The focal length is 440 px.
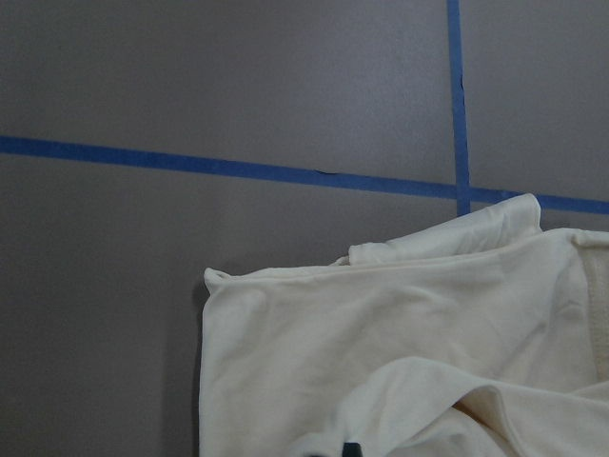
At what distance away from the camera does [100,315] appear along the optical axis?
0.243m

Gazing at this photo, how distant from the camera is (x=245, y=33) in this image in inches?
11.65

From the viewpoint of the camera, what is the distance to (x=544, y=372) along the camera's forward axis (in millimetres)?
277

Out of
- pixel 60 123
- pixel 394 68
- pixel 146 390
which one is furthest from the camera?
pixel 394 68

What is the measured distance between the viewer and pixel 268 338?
9.89 inches

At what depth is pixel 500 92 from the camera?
1.066 feet

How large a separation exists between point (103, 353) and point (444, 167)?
0.241m

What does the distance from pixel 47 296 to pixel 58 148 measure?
0.282 feet

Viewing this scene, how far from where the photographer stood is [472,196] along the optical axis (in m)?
0.303

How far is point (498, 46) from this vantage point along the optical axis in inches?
13.13

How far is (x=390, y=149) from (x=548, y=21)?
18.1 cm

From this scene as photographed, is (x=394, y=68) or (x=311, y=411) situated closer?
(x=311, y=411)

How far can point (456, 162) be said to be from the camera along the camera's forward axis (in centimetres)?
30.6

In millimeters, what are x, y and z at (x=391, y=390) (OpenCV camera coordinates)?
(43, 79, 218)

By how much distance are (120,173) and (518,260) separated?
0.252 meters

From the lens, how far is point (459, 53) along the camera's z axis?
12.80 inches

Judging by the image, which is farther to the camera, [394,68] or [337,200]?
[394,68]

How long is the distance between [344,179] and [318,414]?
0.143 metres

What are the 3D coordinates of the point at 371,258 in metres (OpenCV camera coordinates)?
(0.040, 0.017, 0.268)

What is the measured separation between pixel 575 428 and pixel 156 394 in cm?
23.8

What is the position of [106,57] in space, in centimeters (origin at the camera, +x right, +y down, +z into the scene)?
(-12.4, -10.8, 27.5)

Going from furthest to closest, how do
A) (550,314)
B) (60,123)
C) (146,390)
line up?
(550,314), (60,123), (146,390)

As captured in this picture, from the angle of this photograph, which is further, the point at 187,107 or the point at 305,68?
the point at 305,68
